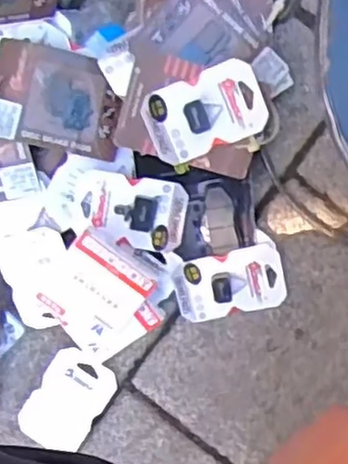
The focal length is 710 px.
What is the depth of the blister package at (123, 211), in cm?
63.0
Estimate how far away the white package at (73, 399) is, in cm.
67.7
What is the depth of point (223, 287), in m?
0.64
